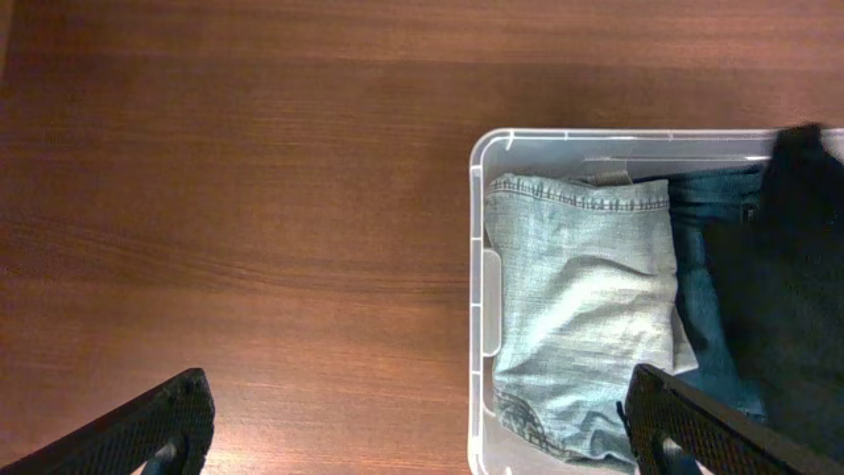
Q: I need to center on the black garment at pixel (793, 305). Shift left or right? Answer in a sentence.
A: With respect to the fingers, the black garment at pixel (793, 305) is located on the right.
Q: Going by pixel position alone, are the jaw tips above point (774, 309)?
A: No.
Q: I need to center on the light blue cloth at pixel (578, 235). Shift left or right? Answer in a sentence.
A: With respect to the fingers, the light blue cloth at pixel (578, 235) is located on the right.
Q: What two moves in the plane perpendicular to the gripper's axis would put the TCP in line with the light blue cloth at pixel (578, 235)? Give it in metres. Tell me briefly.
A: You'd move 0.135m to the right and 0.090m down.
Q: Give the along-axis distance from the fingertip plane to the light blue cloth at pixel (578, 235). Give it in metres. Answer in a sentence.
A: Only counting the approach direction, the light blue cloth at pixel (578, 235) is forward of the fingertip plane by 0.267m.
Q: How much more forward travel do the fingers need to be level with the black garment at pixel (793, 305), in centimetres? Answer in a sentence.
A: For the fingertips to be even with the black garment at pixel (793, 305), the arm must advance 20.6cm.
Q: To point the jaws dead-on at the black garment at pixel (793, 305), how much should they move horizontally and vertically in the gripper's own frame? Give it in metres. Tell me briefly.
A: Move the gripper 0.290m to the right and 0.121m down.
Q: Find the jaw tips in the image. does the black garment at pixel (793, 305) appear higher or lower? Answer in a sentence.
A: In the image, the black garment at pixel (793, 305) appears higher than the jaw tips.
